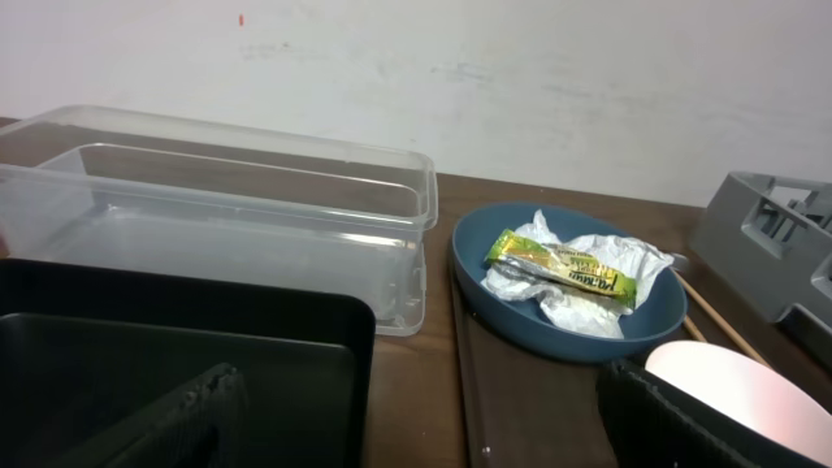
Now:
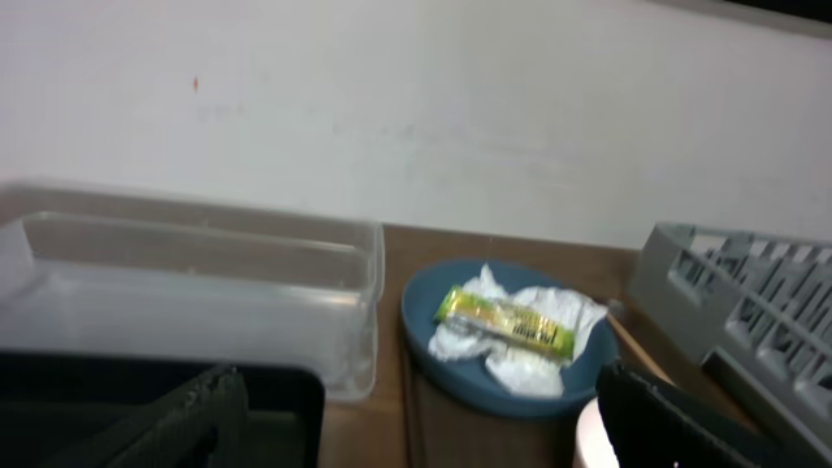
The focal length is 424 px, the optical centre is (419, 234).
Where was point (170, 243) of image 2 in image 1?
[219, 177]
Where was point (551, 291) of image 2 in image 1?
[611, 239]
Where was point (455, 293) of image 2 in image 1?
[507, 237]
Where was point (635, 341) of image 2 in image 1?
[700, 295]
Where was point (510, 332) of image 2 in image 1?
[565, 277]
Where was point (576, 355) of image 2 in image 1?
[638, 303]
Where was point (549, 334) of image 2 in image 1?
[608, 281]
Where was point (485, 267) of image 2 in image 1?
[538, 213]
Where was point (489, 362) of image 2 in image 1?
[543, 305]
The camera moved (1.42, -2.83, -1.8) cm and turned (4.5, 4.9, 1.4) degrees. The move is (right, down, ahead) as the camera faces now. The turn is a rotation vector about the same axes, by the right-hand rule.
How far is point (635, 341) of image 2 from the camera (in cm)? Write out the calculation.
Same point in image 1: (700, 295)
Lens distortion: small
Corrected for the turn = (700, 295) rotated by (-4.5, -4.9, -1.4) degrees = (656, 319)
Parallax in y = 319 - 341 = -22 px
Pixels from centre = 319 - 234 = 85 px
Depth = (focal length × move down - pixels from centre × move ahead) / parallax = (424 × (-2.83) - 85 × (-1.8)) / (-22) = (-1199.92 - (-153)) / (-22) = -1046.92 / (-22) = 47.6 cm
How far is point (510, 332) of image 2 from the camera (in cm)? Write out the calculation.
Same point in image 1: (565, 277)
Lens distortion: small
Corrected for the turn = (565, 277) rotated by (-4.5, -4.9, -1.4) degrees = (528, 306)
Parallax in y = 306 - 332 = -26 px
Pixels from centre = 306 - 234 = 72 px
Depth = (focal length × move down - pixels from centre × move ahead) / parallax = (424 × (-2.83) - 72 × (-1.8)) / (-26) = (-1199.92 - (-129.6)) / (-26) = -1070.32 / (-26) = 41.2 cm
